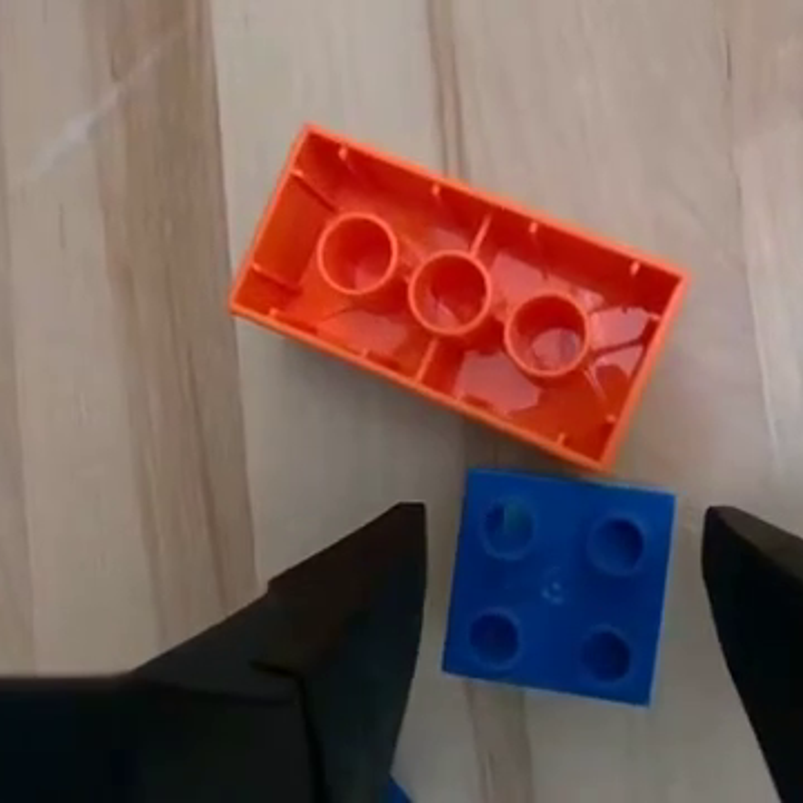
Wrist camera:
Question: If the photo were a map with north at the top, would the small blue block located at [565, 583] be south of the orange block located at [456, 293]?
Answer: Yes

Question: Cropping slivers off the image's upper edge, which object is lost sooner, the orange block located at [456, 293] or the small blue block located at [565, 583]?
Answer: The orange block

